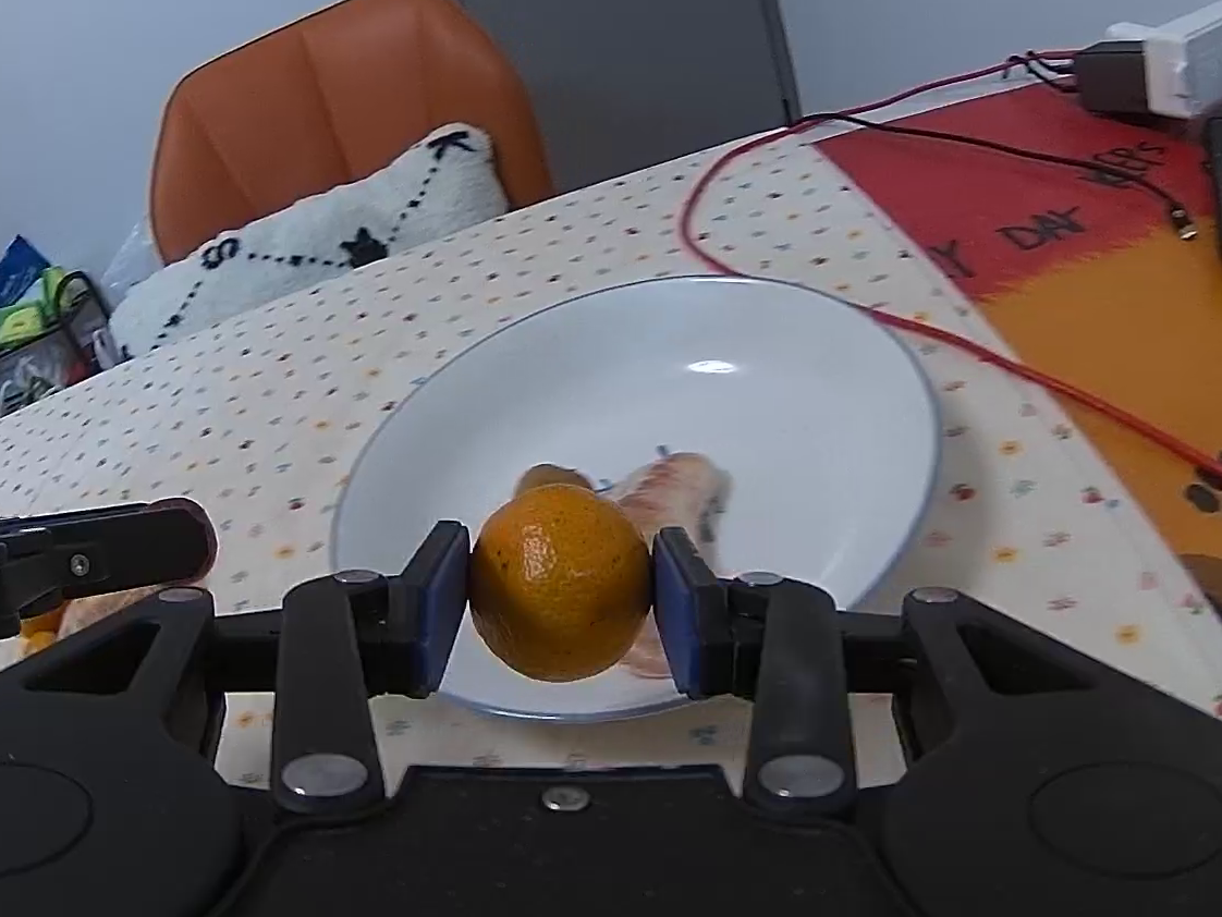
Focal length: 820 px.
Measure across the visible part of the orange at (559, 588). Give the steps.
Actual size ≈ 3.2 cm
Opposite edges: (559, 484), (559, 681)
Size in the image = 681 - 484 = 197 px
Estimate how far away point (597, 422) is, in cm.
32.7
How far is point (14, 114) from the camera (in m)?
1.656
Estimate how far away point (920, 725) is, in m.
0.073
